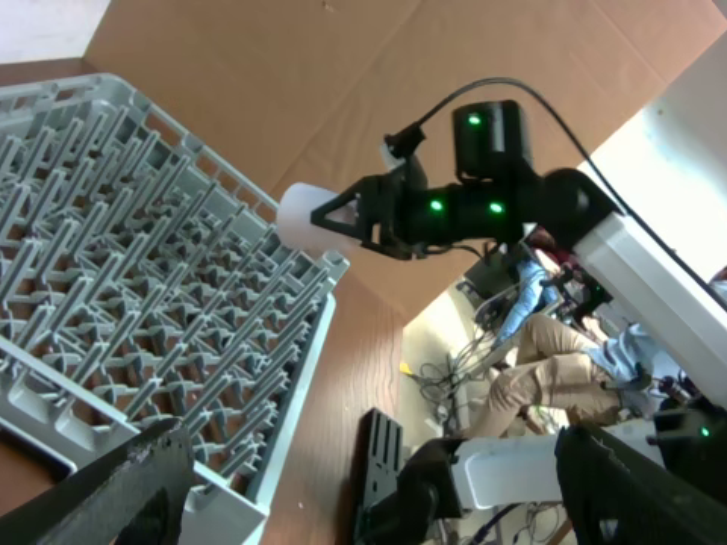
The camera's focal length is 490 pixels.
Prompt: If I'm looking through this camera, how far away is pixel x=52, y=297, in centimetres? Round it.
Response: about 50 cm

Prompt: how much behind pixel x=46, y=276 is pixel x=235, y=67
[centimetres] Round it.
Response: about 38 cm

Prompt: what's the real distance pixel x=235, y=67 to pixel x=486, y=457
[centimetres] Round it.
Response: about 78 cm

Prompt: Need the camera-distance difference: pixel x=486, y=457 minus pixel x=574, y=199. [centimetres] Round it.
Response: about 9 cm

